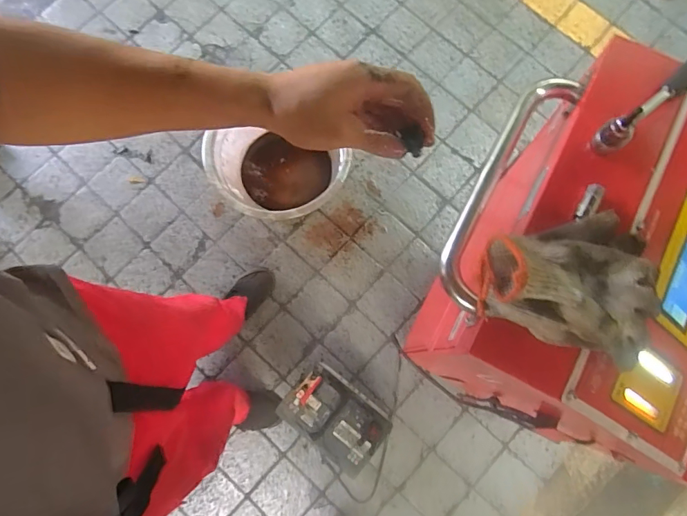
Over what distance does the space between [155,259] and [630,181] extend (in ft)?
4.347

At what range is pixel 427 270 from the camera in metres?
1.387

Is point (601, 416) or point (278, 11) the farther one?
point (278, 11)

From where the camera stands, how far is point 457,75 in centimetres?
152.0

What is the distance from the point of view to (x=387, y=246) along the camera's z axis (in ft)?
4.633

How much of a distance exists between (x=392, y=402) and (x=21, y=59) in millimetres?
1201

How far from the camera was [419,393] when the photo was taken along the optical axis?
1.329 meters

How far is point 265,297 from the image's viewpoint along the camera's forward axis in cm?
137.7

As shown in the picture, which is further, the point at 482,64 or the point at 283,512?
the point at 482,64

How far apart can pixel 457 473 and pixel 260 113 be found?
4.051 ft

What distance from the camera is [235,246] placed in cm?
142.7

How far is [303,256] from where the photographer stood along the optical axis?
141.9 cm

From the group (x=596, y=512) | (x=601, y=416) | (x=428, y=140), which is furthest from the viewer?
(x=596, y=512)

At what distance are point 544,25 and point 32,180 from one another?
181.2 centimetres

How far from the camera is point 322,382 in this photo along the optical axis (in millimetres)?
1132

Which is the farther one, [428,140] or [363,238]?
[363,238]

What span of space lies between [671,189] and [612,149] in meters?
0.094

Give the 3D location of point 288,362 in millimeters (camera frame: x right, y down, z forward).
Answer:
(-165, 317, 1340)

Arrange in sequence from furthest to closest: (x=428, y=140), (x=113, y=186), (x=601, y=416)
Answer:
(x=113, y=186) → (x=601, y=416) → (x=428, y=140)

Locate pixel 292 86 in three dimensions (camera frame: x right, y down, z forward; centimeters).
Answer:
(-4.1, -13.7, 35.9)

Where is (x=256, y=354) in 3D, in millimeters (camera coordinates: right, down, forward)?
(-266, 297, 1357)

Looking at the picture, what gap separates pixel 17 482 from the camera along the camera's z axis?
0.282 m

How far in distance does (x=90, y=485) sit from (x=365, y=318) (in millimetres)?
1057
